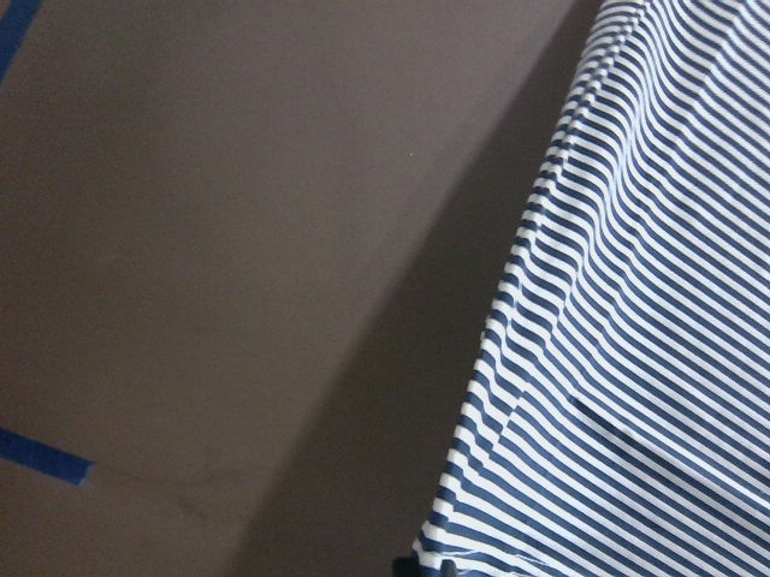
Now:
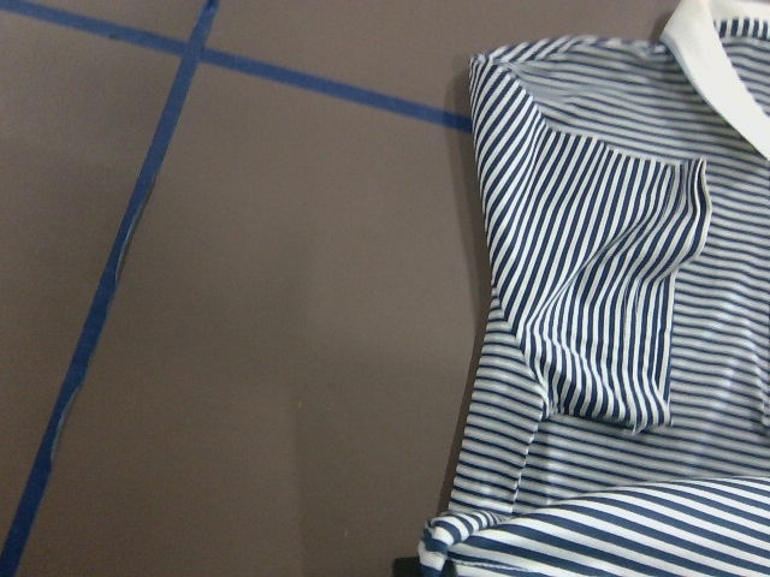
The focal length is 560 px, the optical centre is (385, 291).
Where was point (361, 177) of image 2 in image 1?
out of view
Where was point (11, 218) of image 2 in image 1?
out of view
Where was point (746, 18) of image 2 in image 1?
out of view
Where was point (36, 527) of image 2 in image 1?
[11, 67]
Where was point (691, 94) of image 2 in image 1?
out of view
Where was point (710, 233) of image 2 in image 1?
out of view
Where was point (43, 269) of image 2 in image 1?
out of view
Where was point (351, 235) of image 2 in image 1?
out of view
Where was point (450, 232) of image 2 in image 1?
out of view
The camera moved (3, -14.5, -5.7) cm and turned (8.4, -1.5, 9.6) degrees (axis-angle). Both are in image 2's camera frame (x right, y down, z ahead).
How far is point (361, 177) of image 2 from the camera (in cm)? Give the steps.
In image 1: out of view, so can't triangulate
Depth ≈ 32.7 cm
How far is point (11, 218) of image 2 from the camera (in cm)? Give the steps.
In image 1: out of view, so can't triangulate
Depth ≈ 30.7 cm
